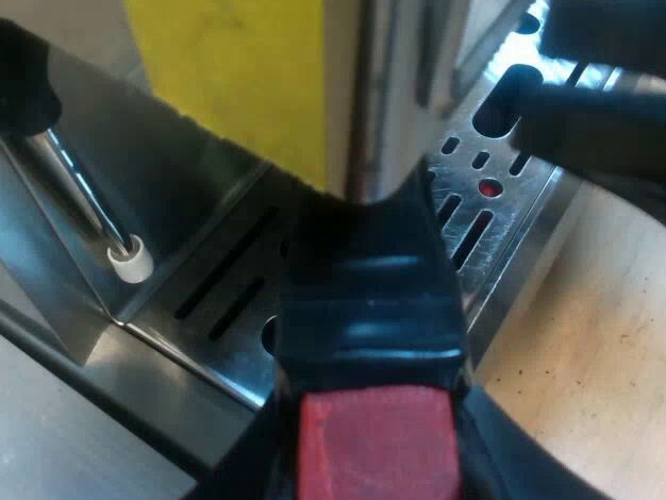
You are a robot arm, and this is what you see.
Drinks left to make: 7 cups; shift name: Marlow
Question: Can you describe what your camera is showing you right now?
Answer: I'm looking down at a slotted metal tray with a thin metal tube with a white tip to its left and a pale wooden surface to its right. A dark object with a red end is in the middle of my view, and part of something yellow hangs in from the top.

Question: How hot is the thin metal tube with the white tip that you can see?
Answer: Can't tell from the image.

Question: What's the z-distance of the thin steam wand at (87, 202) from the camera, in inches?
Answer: 7.9 inches.

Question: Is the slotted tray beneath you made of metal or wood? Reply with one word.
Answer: Metal

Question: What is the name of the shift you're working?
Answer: The shift is called Marlow.

